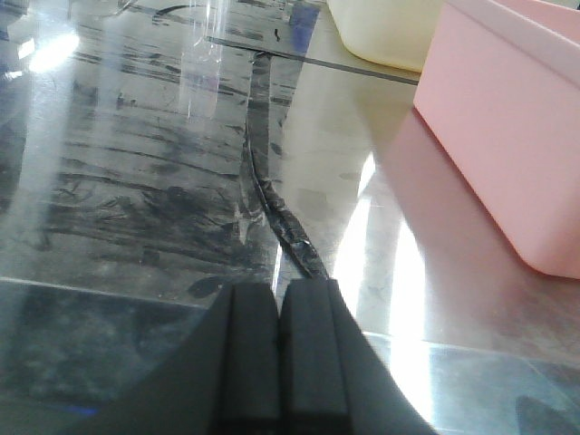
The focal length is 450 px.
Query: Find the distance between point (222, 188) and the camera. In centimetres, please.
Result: 24 centimetres, roughly.
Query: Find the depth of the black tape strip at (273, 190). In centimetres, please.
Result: It's about 25 centimetres away.
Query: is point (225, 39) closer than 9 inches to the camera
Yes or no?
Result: No
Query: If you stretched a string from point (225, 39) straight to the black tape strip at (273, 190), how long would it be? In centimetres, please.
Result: 26 centimetres
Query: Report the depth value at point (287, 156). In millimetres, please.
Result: The depth is 283 millimetres.
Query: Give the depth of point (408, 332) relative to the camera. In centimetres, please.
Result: Close to 18 centimetres.
